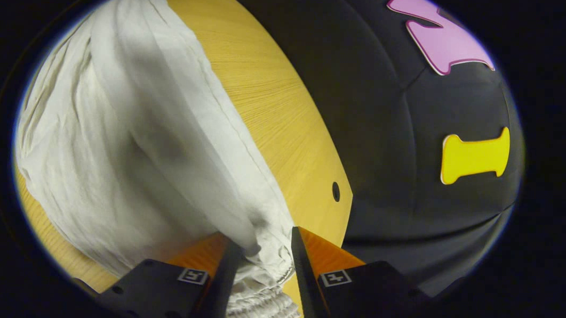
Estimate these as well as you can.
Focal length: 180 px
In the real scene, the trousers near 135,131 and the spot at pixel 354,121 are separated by 459 mm, point to point.
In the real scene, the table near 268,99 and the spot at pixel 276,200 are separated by 184 mm, point to point.
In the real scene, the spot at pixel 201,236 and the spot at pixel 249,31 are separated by 474 mm, point to point.
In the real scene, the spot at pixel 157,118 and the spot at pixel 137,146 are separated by 32 mm, point to point.
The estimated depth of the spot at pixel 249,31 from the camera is 305 mm.
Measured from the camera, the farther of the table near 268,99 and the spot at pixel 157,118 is the table near 268,99.
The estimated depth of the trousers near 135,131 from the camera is 91 mm.
